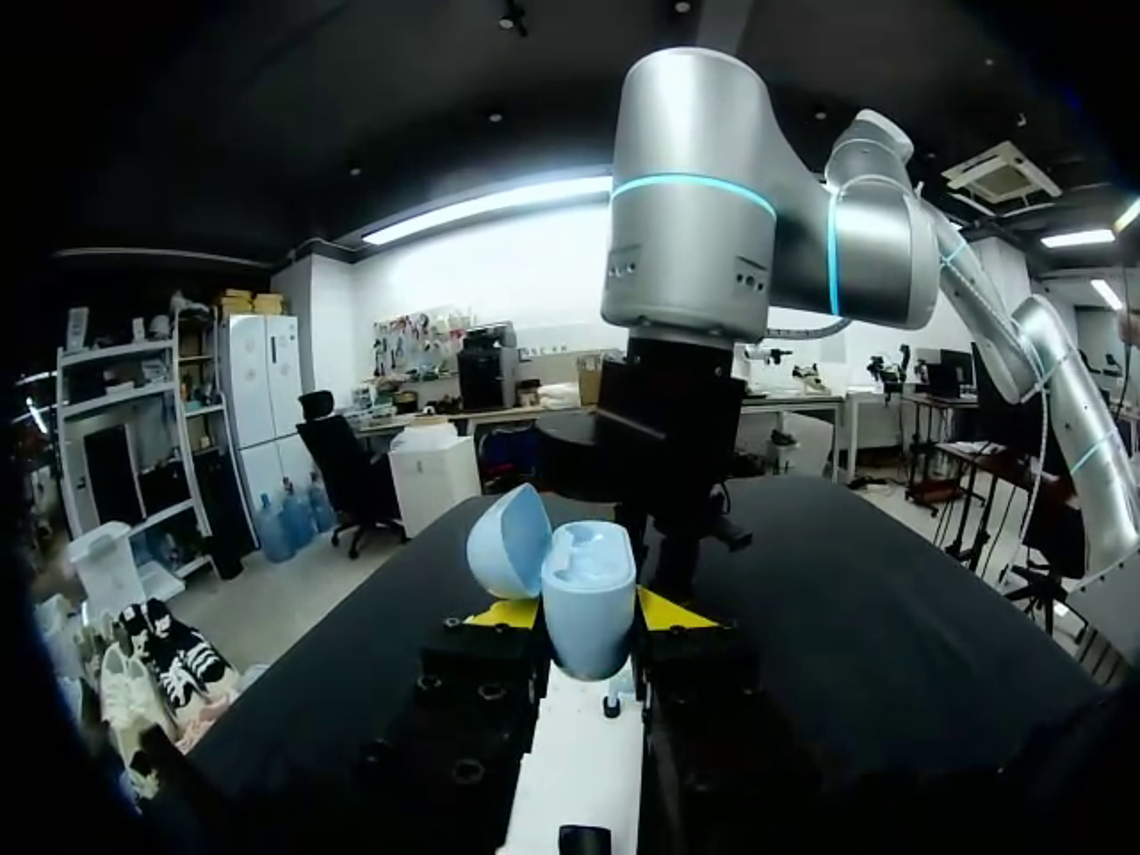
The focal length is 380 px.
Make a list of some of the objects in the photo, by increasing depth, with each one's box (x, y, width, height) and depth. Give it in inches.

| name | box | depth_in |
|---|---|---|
| white storage bin | [388, 426, 93, 112] | 81.2 |
| black office chair | [297, 392, 109, 167] | 81.4 |
| blue water bottle | [281, 477, 34, 73] | 82.5 |
| blue water bottle | [308, 472, 27, 61] | 94.2 |

